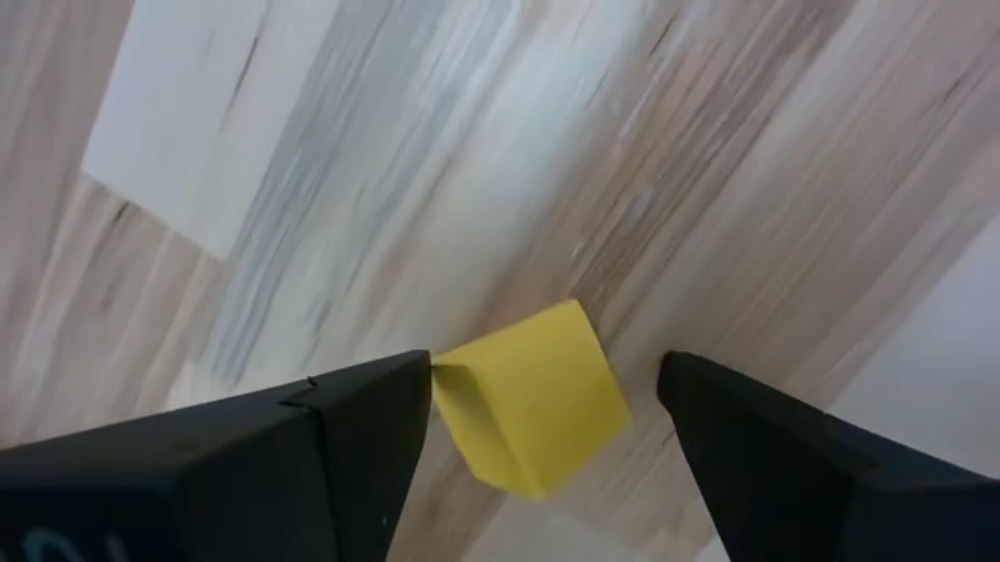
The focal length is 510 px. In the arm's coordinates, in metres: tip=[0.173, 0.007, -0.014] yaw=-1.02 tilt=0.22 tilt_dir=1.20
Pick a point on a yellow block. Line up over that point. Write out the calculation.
Yellow block: at (530, 397)
Where the gripper would land: (551, 373)
Error right in the picture ≈ -0.004 m
Error up in the picture ≈ -0.005 m
Picture right, in the arm's axes = (cos(yaw), sin(yaw)) = (cos(-1.02), sin(-1.02)) = (0.523, -0.852)
Picture up, in the arm's axes = (-sin(yaw), cos(yaw)) = (0.852, 0.523)
Move = error right × picture right + error up × picture up = -0.004 × (0.523, -0.852) + (-0.005) × (0.852, 0.523) = (-0.006, 0.001) m
Target = tip + move = (0.173, 0.007) + (-0.006, 0.001) = (0.167, 0.008) m
Length of the move = √((-0.006)² + 0.001²) = 0.006 m
Already lined up (within 0.02 m)? 0.006 < 0.02, so yes
